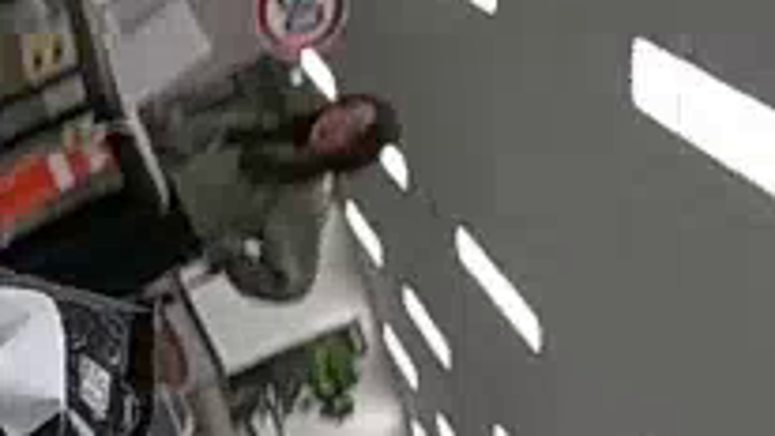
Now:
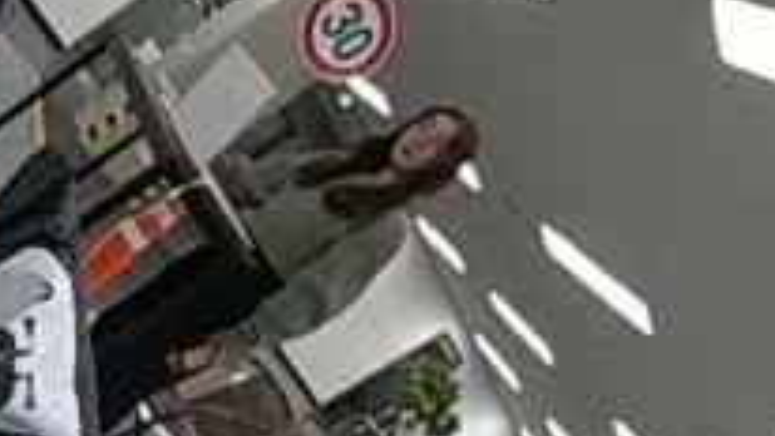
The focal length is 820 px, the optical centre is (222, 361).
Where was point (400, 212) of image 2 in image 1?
[316, 190]
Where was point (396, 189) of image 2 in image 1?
[309, 168]
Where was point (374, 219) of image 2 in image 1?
[290, 193]
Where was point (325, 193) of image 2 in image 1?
[241, 159]
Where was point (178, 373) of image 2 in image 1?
hidden
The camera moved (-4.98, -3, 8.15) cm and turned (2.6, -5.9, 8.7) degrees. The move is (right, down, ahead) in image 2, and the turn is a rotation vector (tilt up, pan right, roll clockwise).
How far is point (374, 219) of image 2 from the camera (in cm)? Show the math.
In image 1: (290, 193)
Lens distortion: small
Without the rotation = (290, 193) rotated by (-2.6, 5.9, -8.7) degrees = (351, 215)
Parallax in x = 351 − 374 = -23 px
Pixels from centre = 351 − 222 = 129 px
Depth = (focal length × move right − pixels from centre × move ahead) / parallax = (820 × (-4.98) − 129 × 8.15) / (-23) = (-4083.6 − 1051.35) / (-23) = -5134.95 / (-23) = 223.3 cm
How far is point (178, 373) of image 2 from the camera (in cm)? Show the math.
In image 1: hidden, so can't triangulate
Estimated depth ≈ 210.4 cm
